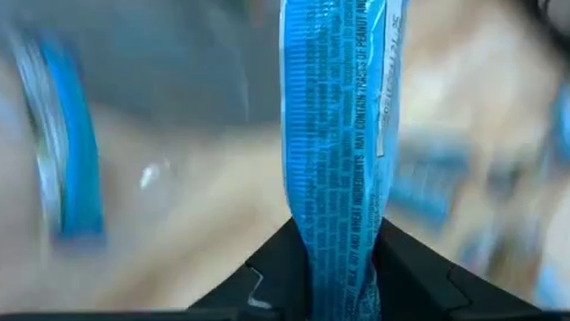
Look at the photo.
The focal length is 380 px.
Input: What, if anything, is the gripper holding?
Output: It is holding a blue wrapper packet with dark printed text.
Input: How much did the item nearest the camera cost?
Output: Can't tell from the photo.
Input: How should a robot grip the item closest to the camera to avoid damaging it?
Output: Gently, without squeezing hard.
Input: Tell me by how much pixel (554, 30) is farther from the camera than the light blue bar located at (335, 128). Measure in metres. Round it. Tell me briefly.
Output: About 0.50m further away.
